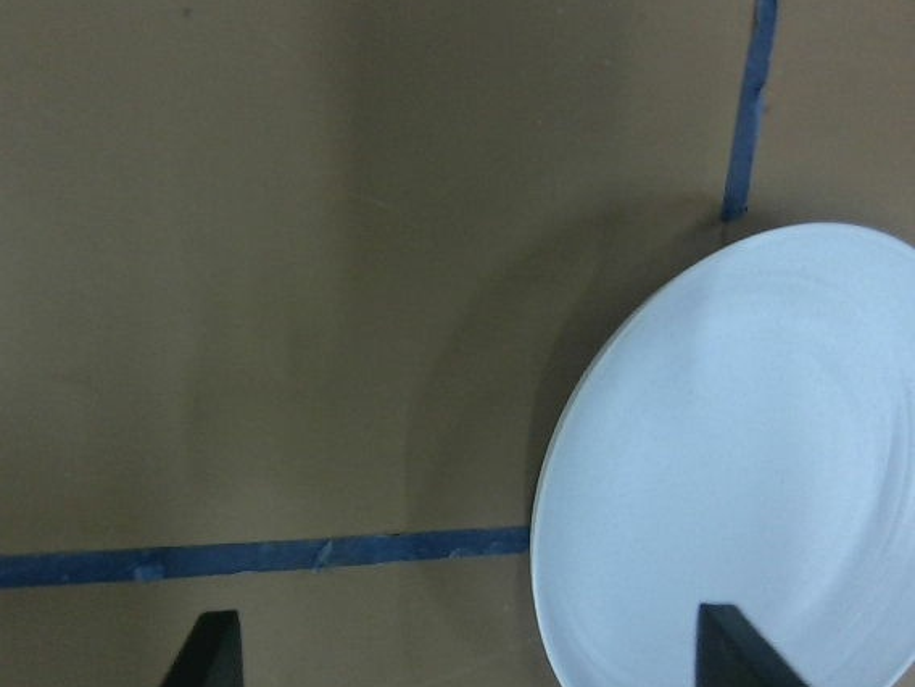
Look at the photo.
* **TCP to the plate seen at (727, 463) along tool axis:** 12 cm.
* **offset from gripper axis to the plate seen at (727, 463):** 11 cm to the right, then 1 cm up.
